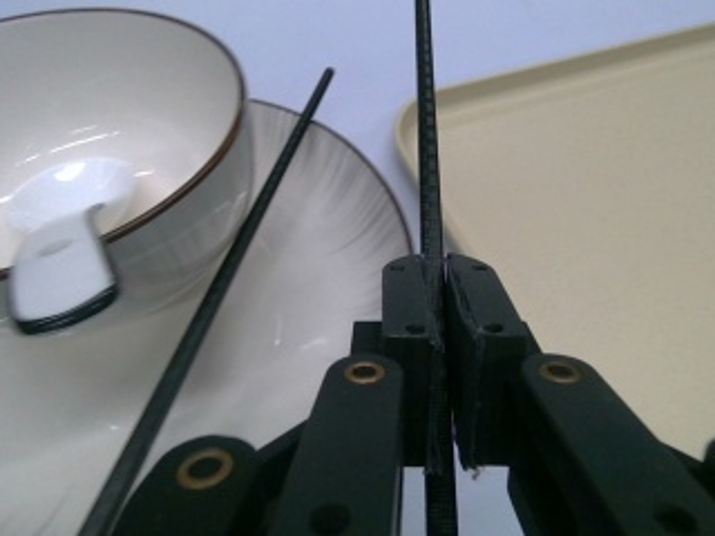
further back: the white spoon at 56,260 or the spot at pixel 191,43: the spot at pixel 191,43
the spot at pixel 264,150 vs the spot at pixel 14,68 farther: the spot at pixel 264,150
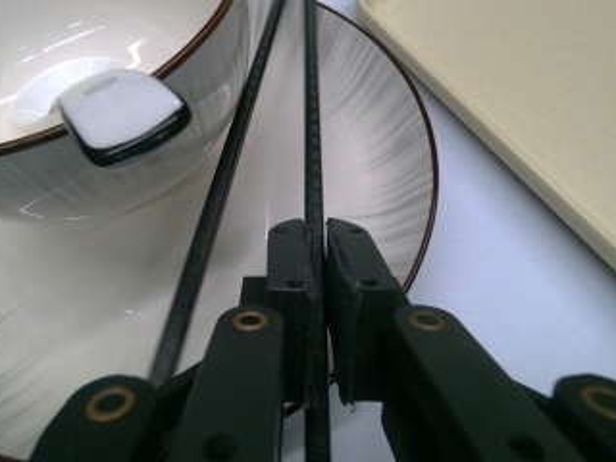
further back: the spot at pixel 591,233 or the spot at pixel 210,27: the spot at pixel 591,233
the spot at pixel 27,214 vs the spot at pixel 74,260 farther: the spot at pixel 74,260
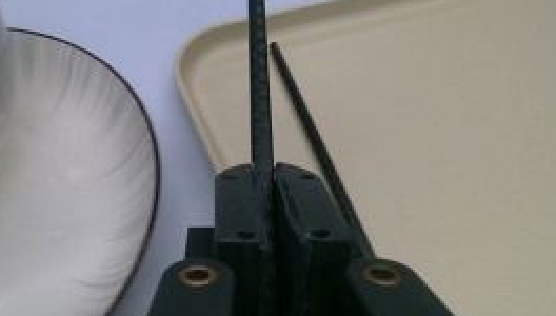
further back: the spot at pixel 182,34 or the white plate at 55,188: the spot at pixel 182,34
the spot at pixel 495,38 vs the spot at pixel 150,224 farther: the spot at pixel 495,38
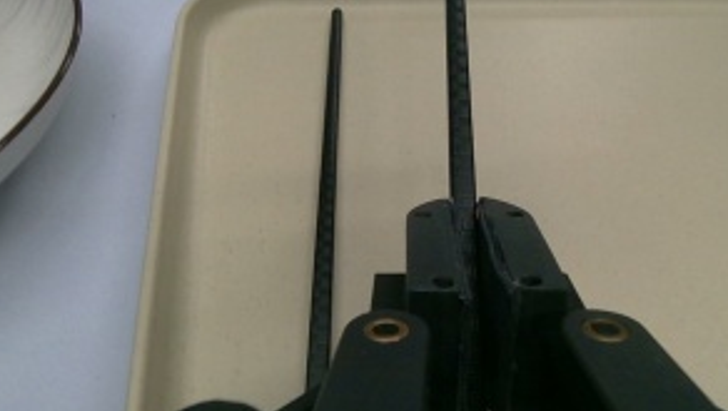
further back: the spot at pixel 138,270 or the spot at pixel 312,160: the spot at pixel 312,160
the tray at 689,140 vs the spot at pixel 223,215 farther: the tray at 689,140
